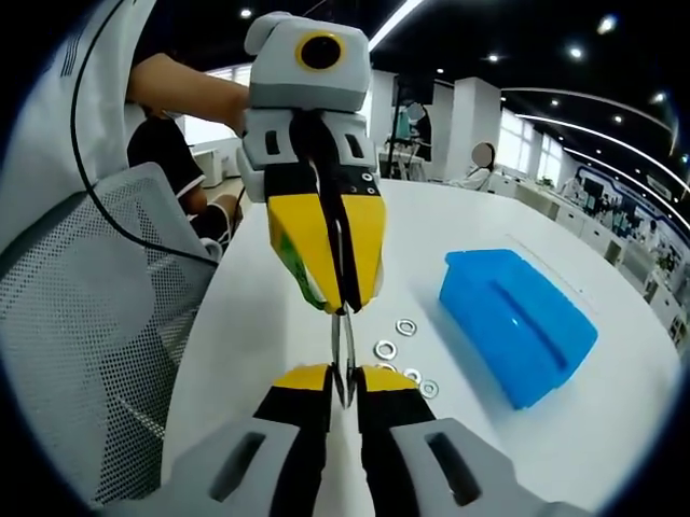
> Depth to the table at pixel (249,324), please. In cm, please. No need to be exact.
19 centimeters
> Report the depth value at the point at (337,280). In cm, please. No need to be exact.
8 centimeters
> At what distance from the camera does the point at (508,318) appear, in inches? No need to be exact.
5 inches
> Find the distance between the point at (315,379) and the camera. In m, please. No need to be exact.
0.09 meters
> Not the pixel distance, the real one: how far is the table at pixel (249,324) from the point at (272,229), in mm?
129 millimeters
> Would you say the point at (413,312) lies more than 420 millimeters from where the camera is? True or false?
false
